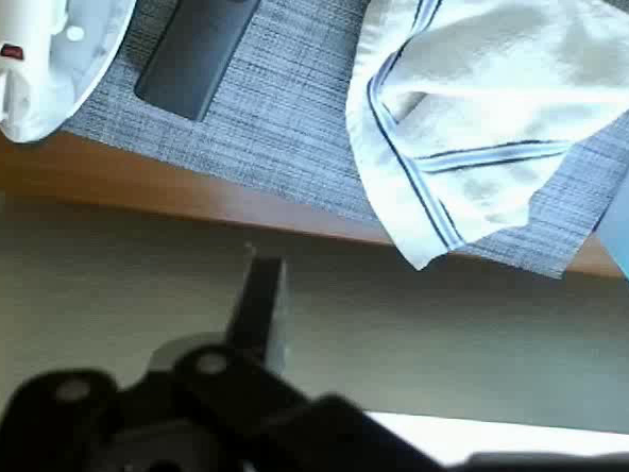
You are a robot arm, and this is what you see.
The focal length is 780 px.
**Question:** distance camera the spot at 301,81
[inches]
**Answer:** 22.4

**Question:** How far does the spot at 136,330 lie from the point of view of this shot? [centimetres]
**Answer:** 62.6

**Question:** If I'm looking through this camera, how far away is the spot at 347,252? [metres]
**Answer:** 0.783

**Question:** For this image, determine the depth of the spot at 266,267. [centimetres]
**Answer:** 15.2

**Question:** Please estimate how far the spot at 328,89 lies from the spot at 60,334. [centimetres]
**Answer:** 27.6

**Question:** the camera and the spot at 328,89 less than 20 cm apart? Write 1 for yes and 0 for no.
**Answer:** 0

